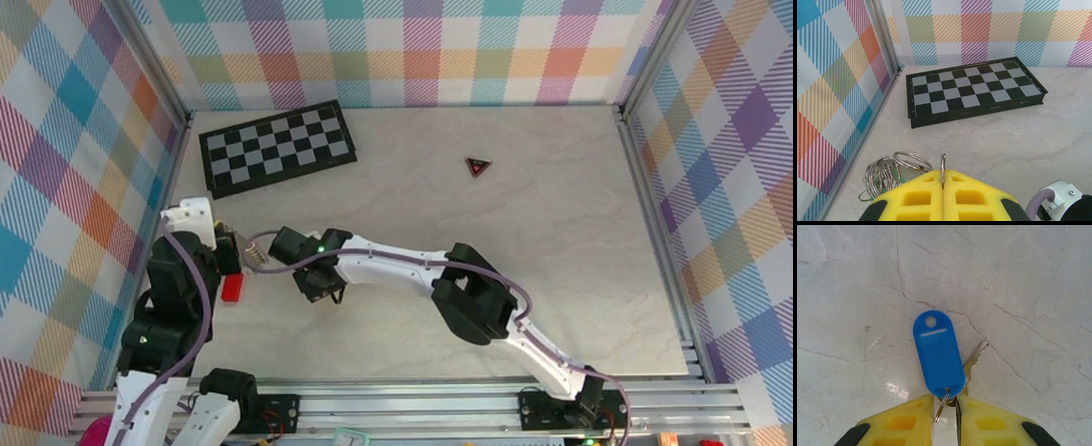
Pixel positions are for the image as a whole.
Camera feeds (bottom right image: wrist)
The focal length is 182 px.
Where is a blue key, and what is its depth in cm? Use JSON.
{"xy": [937, 354], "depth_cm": 9.4}
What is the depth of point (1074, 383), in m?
0.099
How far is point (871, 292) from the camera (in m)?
0.099
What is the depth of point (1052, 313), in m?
0.095
